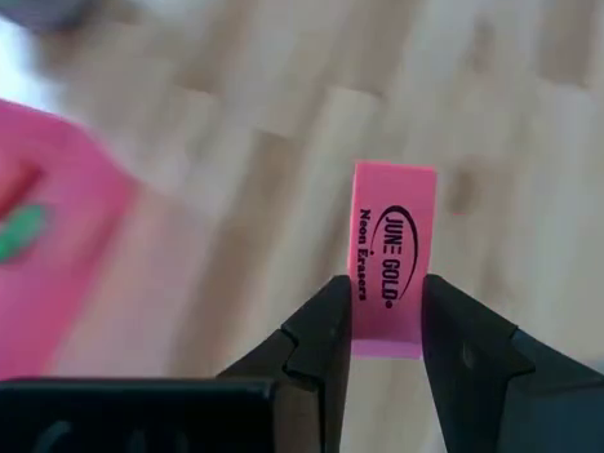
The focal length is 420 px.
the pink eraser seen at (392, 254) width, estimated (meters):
0.020
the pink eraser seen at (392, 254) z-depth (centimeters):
10.3
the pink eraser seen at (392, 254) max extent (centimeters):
4.7
